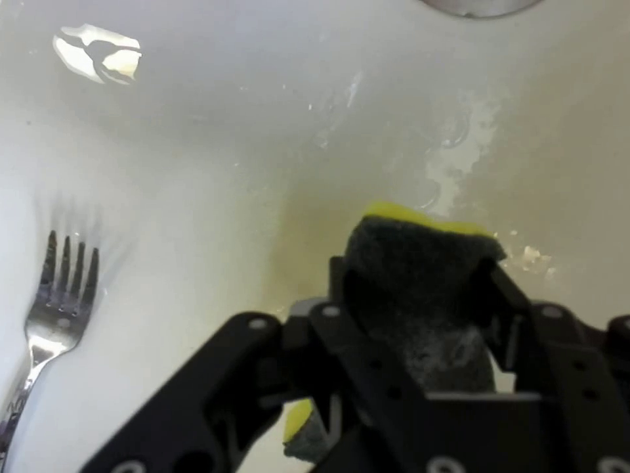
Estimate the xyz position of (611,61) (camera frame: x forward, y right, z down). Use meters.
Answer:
(0.227, 0.141, -0.083)

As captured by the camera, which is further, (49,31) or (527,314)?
(49,31)

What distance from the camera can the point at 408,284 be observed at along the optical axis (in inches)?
6.68

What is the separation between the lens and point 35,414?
0.25 metres

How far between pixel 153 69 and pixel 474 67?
146 millimetres

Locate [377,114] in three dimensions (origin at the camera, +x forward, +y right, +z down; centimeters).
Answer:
(22.7, 2.9, -5.7)

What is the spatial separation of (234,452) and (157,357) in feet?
0.53

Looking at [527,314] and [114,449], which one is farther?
[527,314]

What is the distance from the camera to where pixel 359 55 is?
22.0cm

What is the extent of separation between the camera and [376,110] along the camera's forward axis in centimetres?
22.6

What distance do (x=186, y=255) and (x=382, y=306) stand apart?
11.2 centimetres

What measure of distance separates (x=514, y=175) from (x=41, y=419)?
27.4 cm

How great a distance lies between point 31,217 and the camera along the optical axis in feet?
0.75

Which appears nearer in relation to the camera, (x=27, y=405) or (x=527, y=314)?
(x=527, y=314)

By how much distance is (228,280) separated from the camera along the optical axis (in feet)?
0.80

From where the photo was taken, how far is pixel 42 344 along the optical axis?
240 mm

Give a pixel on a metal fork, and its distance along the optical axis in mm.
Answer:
(60, 322), 238 mm

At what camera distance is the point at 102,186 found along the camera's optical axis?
226 mm
